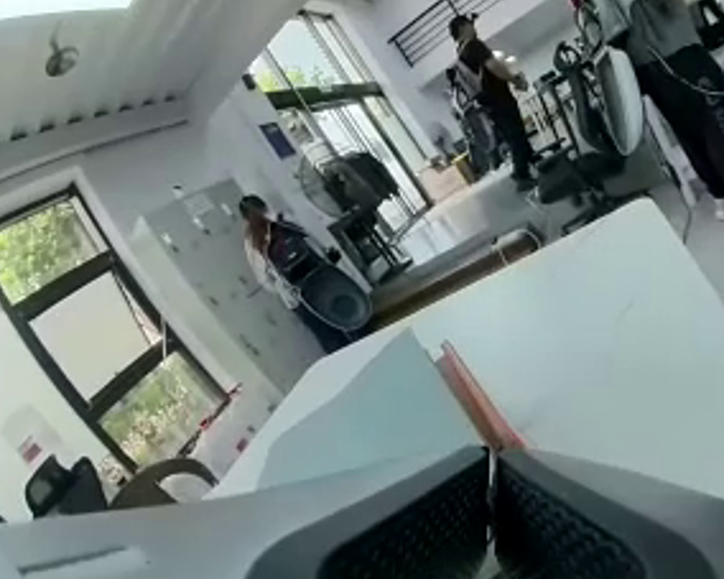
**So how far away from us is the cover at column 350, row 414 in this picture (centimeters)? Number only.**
27.3

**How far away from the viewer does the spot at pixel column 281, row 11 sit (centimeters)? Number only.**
275.8

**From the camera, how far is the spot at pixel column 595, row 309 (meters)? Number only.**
0.296

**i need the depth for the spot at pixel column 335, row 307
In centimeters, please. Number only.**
243.7

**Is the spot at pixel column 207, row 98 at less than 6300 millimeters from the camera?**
yes

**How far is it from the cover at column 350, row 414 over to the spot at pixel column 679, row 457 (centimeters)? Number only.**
20.8

